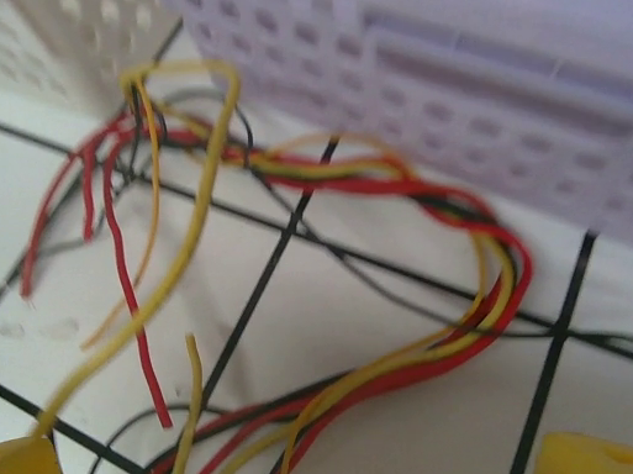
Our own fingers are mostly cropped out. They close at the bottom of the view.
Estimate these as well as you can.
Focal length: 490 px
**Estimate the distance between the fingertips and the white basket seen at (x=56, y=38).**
6.9 inches

